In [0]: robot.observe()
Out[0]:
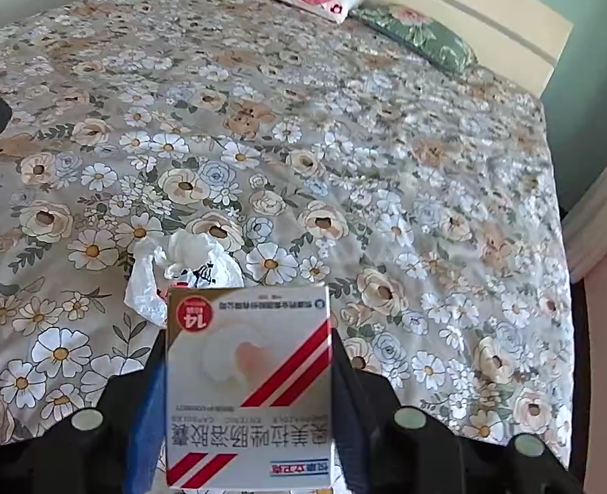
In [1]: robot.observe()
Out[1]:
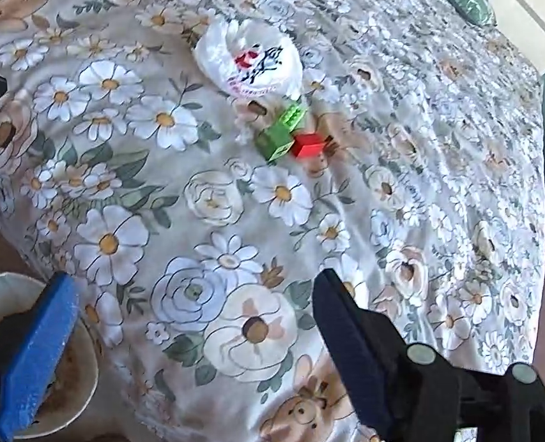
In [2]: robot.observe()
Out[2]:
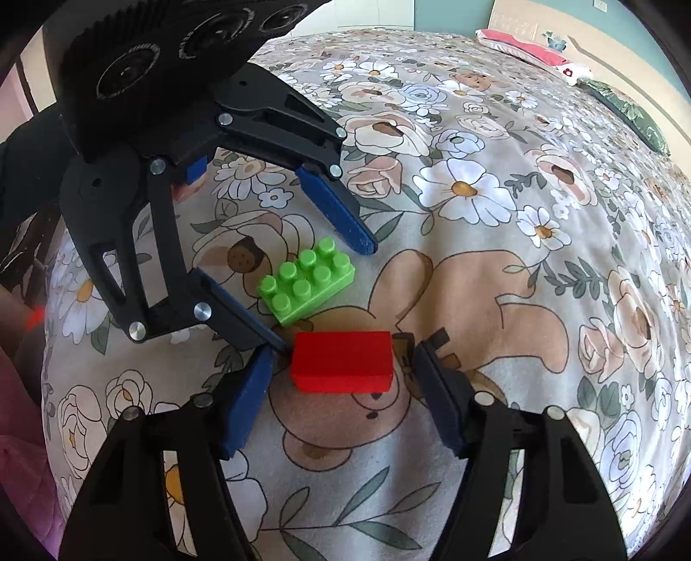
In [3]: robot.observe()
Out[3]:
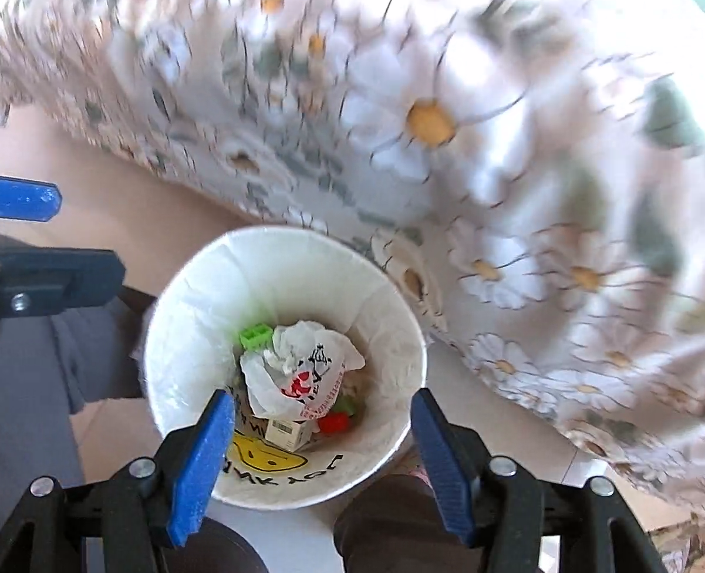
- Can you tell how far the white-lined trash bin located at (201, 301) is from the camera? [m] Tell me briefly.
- Close to 0.352 meters.
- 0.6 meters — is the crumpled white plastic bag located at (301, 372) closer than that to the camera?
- yes
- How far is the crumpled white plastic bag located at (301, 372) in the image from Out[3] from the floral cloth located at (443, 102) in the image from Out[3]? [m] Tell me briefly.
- 0.376 meters or so.
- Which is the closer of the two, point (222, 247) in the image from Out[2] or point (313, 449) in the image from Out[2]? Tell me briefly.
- Pretty sure it's point (313, 449) in the image from Out[2].
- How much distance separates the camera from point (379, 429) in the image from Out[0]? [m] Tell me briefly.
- Roughly 0.076 meters.
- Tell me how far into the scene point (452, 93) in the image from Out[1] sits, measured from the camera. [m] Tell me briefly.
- It's roughly 0.872 meters from the lens.
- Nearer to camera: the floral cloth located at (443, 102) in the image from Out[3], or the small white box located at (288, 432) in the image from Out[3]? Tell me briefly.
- Looks like the floral cloth.
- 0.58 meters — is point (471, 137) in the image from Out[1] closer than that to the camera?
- no
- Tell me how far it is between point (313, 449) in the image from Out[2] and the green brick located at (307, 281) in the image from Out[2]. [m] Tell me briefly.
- Roughly 0.071 meters.
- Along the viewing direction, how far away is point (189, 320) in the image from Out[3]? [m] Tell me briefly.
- Around 0.342 meters.
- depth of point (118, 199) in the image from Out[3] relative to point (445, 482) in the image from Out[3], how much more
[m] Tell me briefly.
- Around 0.590 meters, I think.
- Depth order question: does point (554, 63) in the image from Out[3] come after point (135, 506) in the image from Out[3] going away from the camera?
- yes
